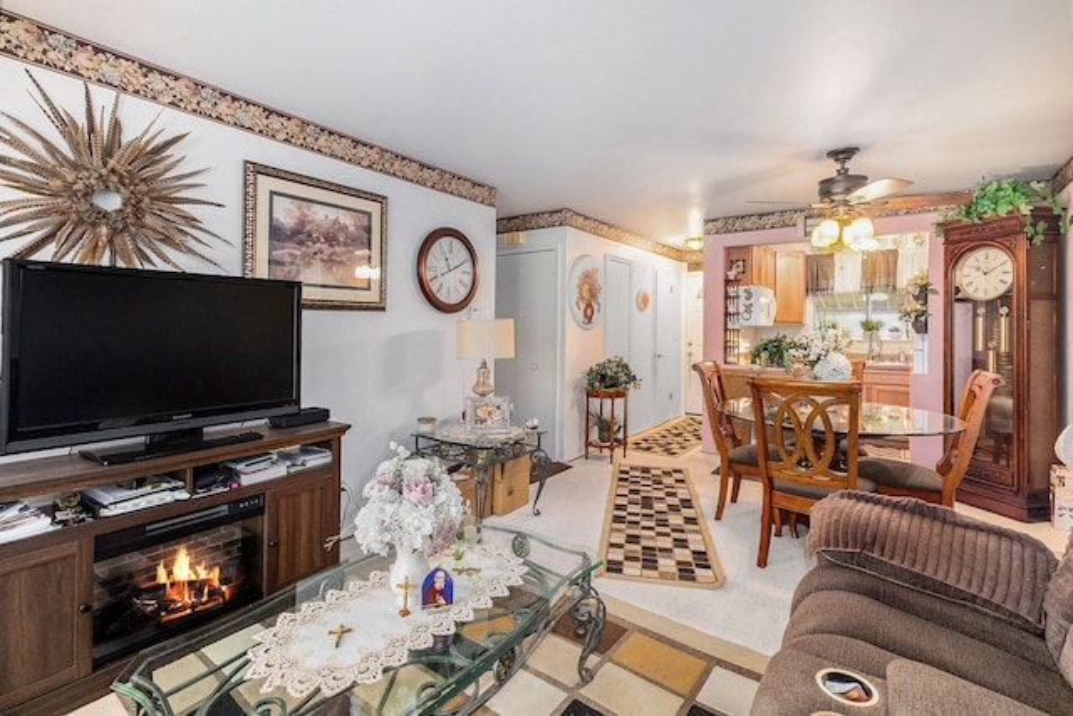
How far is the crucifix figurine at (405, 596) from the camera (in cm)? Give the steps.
Edges: (405, 576), (408, 616)
Real size ≈ 11.8 cm
Size in the image = √((408 − 405)² + (616 − 576)²) = 40 px
Focal length ≈ 520 px
Depth = focal length × real size / size in the image = 520 × 11.8 / 40 = 153.4 cm
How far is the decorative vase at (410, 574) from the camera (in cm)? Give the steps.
Edges: (414, 549), (400, 609)
Real size ≈ 18.7 cm
Size in the image = √((414 − 400)² + (609 − 549)²) = 62 px
Depth = focal length × real size / size in the image = 520 × 18.7 / 62 = 156.8 cm
